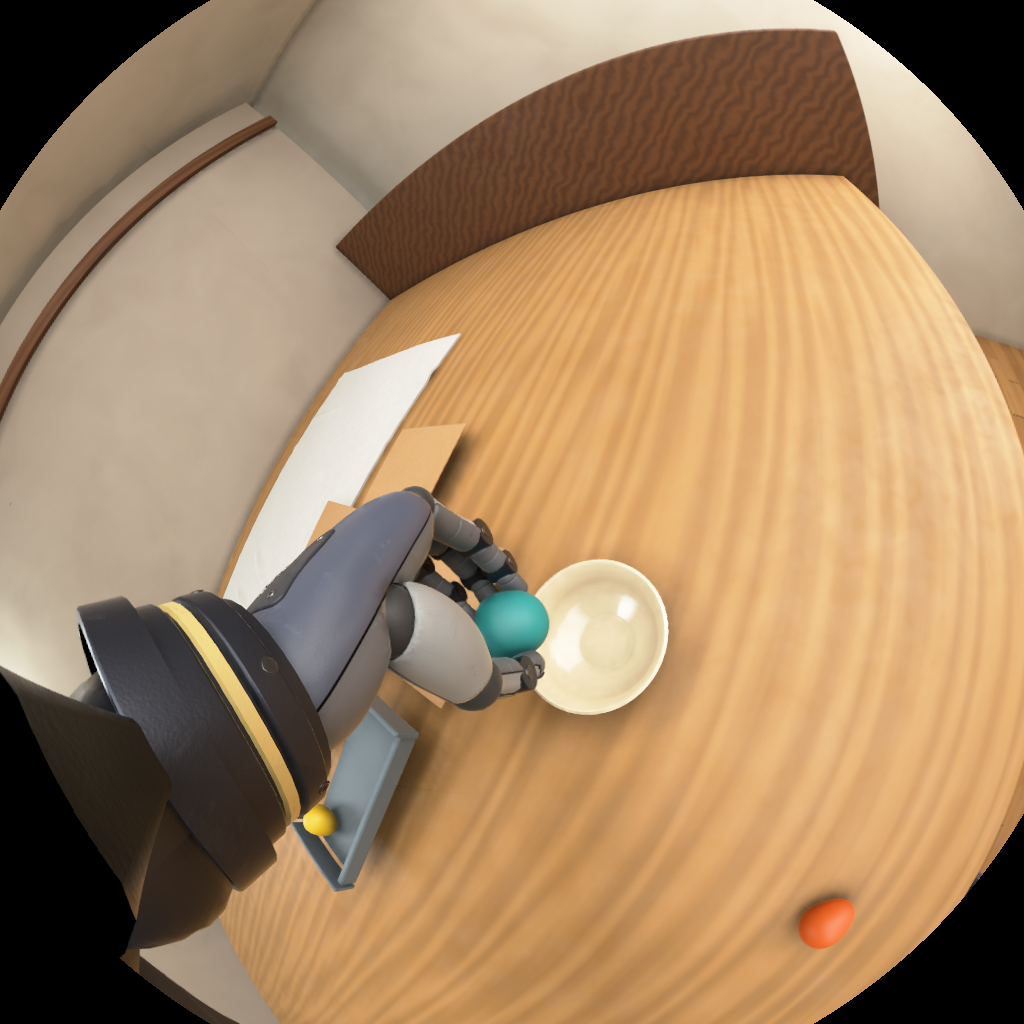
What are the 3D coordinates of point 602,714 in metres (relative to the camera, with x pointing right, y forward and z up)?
(0.069, 0.236, -0.154)

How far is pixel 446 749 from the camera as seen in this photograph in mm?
288

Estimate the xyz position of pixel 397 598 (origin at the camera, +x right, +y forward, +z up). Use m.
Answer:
(-0.032, 0.093, -0.024)

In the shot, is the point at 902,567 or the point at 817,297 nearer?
the point at 902,567

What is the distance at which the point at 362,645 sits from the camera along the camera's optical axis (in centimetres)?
7.5

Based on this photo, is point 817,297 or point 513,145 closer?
point 817,297

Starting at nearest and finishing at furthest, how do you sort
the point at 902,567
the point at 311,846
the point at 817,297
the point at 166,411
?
the point at 902,567 < the point at 311,846 < the point at 817,297 < the point at 166,411

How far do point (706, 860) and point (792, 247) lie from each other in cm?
72.5

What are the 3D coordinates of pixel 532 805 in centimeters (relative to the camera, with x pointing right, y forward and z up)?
(1.7, 22.3, -23.9)

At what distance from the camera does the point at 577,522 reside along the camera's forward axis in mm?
331

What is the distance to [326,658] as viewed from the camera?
6.6 centimetres

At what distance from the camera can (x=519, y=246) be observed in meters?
0.85

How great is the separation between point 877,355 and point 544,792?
0.52 meters

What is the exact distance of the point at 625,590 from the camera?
0.26 metres

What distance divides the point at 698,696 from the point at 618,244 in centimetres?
75.7

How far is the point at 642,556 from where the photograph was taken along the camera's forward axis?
0.919ft

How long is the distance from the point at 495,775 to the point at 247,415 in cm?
144.0

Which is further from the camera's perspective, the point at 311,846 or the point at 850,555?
the point at 311,846

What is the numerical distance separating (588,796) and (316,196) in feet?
6.86

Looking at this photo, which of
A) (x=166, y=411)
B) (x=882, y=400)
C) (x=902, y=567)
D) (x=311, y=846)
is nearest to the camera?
(x=902, y=567)

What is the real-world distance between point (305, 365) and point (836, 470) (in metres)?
1.63

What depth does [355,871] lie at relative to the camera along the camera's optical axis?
0.20m

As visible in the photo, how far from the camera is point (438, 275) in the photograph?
1.17 m
